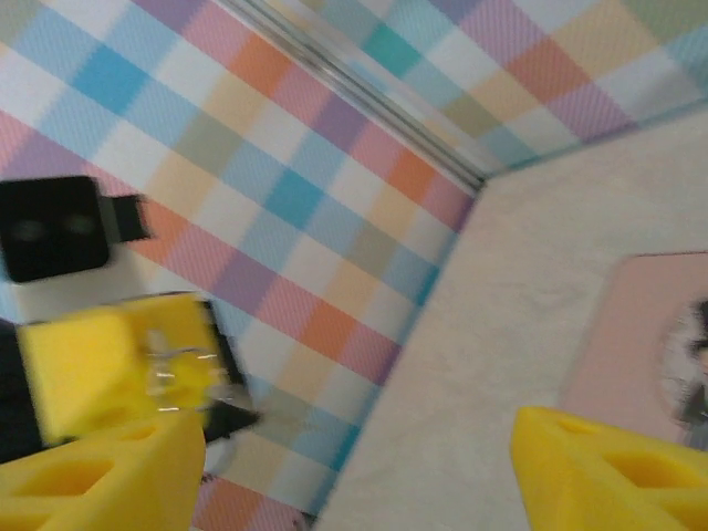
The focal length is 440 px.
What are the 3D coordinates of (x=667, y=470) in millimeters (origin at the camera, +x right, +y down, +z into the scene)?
(51, 32, 69)

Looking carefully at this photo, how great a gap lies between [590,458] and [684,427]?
0.856 ft

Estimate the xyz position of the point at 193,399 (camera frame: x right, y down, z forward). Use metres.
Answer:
(-0.049, 0.042, 0.137)

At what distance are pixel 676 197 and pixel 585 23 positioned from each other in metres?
0.227

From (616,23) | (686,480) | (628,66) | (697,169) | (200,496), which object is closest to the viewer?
(686,480)

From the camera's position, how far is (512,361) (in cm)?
53.1

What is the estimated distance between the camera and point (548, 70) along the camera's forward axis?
23.11 inches

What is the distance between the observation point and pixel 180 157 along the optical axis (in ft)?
2.380

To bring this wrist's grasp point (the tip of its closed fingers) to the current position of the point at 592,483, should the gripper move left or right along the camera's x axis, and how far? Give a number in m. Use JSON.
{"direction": "right", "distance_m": 0.035}

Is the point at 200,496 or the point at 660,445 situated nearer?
the point at 660,445

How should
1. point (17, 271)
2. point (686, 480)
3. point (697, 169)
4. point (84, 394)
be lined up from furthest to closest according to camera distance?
point (697, 169)
point (17, 271)
point (84, 394)
point (686, 480)

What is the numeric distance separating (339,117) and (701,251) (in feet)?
2.110

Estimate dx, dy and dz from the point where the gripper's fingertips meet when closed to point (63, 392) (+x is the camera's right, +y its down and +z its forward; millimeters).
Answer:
(-78, -2, 22)

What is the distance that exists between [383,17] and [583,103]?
1.043ft

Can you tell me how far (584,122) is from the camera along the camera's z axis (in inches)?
25.02

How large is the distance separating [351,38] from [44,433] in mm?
736

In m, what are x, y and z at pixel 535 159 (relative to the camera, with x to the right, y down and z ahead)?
(0.332, -0.190, 0.767)

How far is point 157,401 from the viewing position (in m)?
0.127

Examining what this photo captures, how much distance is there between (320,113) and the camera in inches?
31.93

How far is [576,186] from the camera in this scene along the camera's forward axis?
60.5 cm

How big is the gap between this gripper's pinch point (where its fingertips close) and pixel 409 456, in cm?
56.3

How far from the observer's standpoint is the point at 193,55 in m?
0.737

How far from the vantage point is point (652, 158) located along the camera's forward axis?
20.22 inches

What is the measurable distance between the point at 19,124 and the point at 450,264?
2.394ft

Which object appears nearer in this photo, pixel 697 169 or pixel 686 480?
pixel 686 480

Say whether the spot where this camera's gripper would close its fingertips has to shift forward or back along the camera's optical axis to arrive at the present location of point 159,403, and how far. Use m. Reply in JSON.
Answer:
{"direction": "forward", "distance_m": 0.035}

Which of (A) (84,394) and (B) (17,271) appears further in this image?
(B) (17,271)
